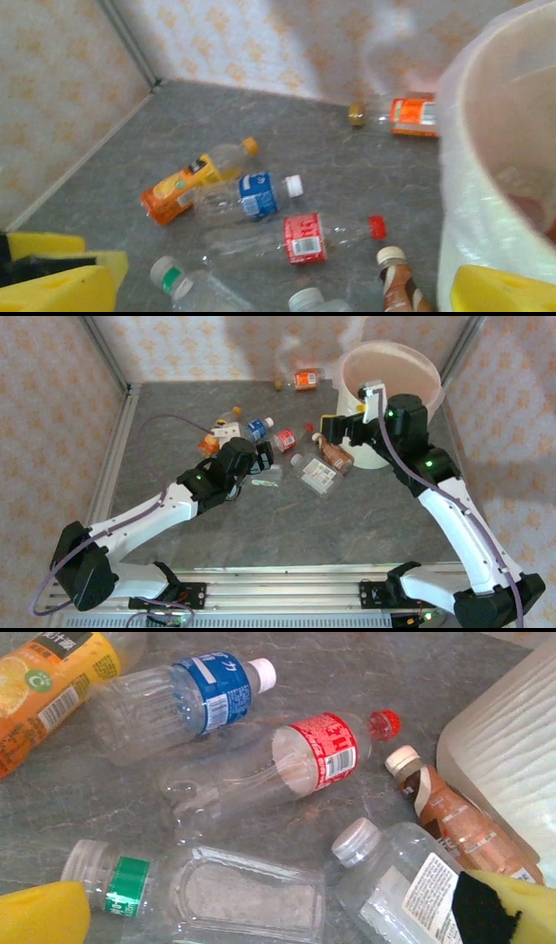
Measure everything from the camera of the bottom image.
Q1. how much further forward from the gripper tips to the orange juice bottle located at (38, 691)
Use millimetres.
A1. Looks like 172 millimetres.

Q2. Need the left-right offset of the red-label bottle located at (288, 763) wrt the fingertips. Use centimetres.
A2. My estimate is 1.5 centimetres to the right.

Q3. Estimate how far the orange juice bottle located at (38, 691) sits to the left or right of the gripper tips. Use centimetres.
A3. Maybe 15.7 centimetres to the left.

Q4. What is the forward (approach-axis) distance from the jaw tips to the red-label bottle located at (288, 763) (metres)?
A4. Around 0.189 metres forward.

